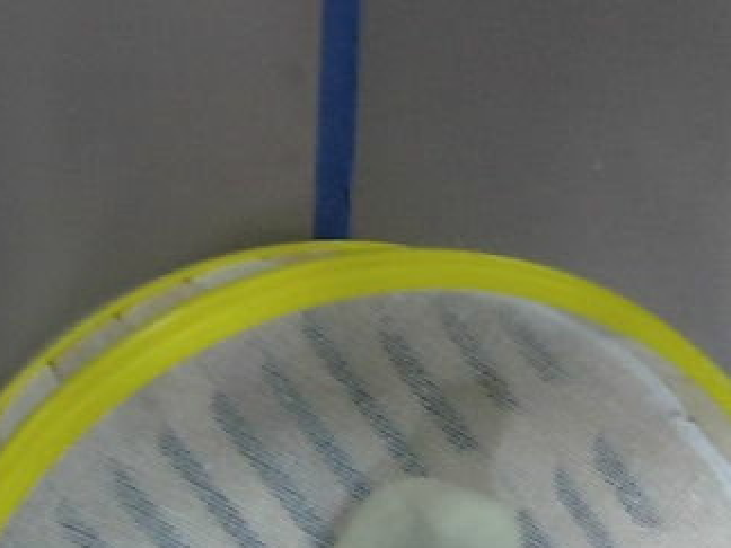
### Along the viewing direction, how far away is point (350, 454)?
About 20.7 centimetres

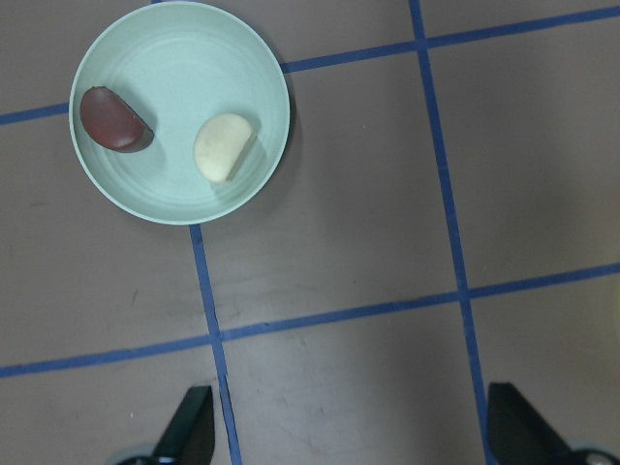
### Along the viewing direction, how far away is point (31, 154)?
About 42.7 centimetres

